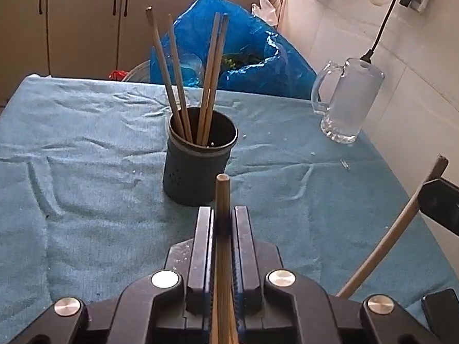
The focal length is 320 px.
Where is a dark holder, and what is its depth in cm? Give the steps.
Position in the image: (190, 170)
Edges: (166, 154), (227, 161)
Size in pixels = sqrt((227 - 166)**2 + (161 - 154)**2) = 61 px
True size ~ 7.1 cm
Depth = focal length * true size / size in pixels = 320 * 7.1 / 61 = 37.2 cm
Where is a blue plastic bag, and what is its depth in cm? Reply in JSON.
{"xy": [279, 72], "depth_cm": 73.3}
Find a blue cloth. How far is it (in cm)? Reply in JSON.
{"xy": [61, 209], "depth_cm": 33.9}
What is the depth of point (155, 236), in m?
0.347
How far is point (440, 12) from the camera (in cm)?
53.4
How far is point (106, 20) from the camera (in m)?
1.358
